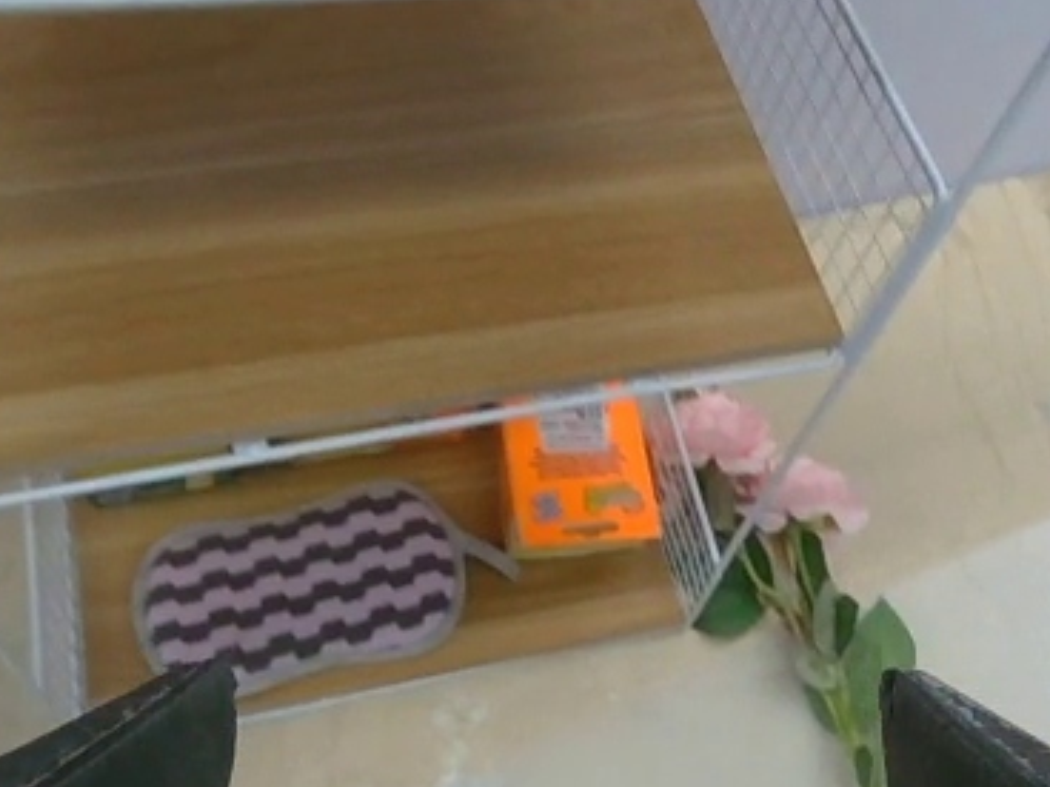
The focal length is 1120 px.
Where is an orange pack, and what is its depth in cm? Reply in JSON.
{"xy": [580, 471], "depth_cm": 55.5}
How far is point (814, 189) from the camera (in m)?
0.717
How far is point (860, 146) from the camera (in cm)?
69.5
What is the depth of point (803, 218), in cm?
74.1
